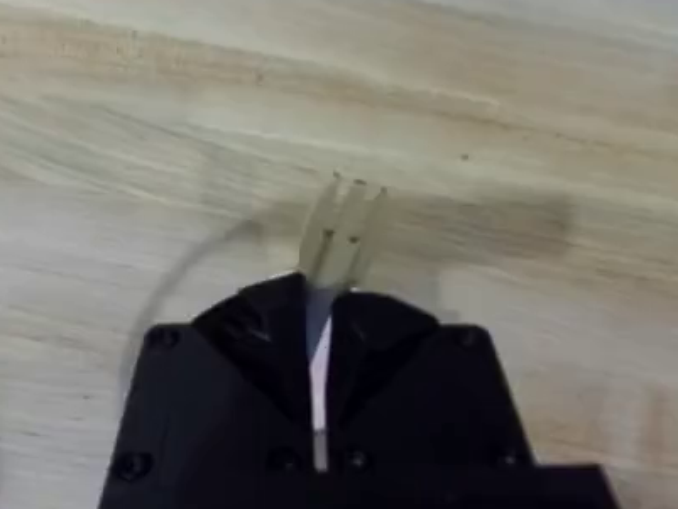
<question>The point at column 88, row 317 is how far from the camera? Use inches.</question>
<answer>~12.2 inches</answer>
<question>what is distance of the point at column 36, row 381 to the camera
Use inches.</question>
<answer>~12.0 inches</answer>
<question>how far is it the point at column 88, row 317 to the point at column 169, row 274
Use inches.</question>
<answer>~1.8 inches</answer>
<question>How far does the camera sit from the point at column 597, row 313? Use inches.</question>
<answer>~13.1 inches</answer>
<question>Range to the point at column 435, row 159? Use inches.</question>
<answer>~13.1 inches</answer>
